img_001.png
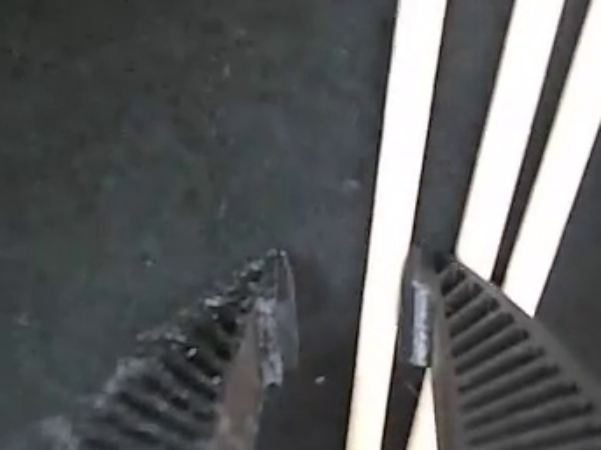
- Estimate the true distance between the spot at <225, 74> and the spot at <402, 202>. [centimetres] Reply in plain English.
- Close to 3.2 centimeters.
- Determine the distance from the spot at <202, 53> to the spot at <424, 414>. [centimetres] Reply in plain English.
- 7.1 centimeters or so.
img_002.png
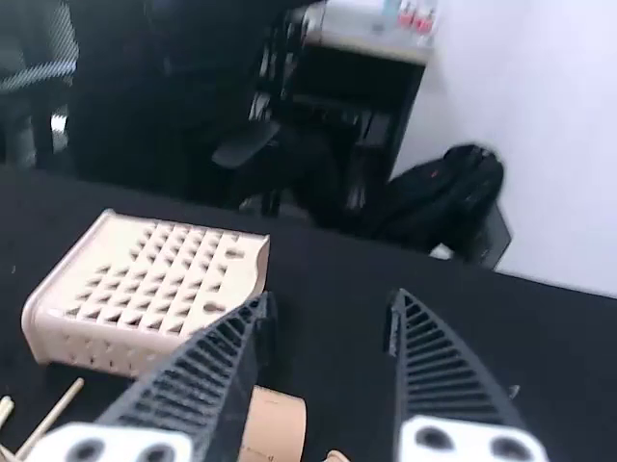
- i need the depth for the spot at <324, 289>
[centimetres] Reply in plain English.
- About 44.3 centimeters from the camera.
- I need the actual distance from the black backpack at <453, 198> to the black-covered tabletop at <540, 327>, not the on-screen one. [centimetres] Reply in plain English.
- The distance is about 70.8 centimeters.
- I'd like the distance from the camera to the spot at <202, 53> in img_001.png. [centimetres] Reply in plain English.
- Approximately 11.0 centimeters.
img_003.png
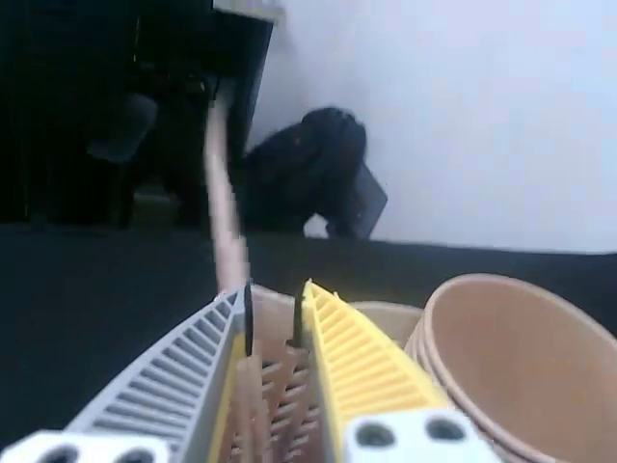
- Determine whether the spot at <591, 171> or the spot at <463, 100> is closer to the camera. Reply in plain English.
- I'd say the spot at <591, 171>.
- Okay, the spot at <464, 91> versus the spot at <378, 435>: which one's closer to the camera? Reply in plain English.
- The spot at <378, 435> sits closer.
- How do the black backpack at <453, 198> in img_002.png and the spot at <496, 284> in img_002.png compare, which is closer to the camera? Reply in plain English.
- It looks like the spot at <496, 284> in img_002.png is nearer.
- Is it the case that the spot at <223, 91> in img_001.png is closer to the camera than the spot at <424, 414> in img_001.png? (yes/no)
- Yes.
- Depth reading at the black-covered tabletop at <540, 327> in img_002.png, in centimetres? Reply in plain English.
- Approximately 43.6 centimeters.
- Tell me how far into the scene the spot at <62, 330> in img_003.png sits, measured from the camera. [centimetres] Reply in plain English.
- 31.2 centimeters from the camera.
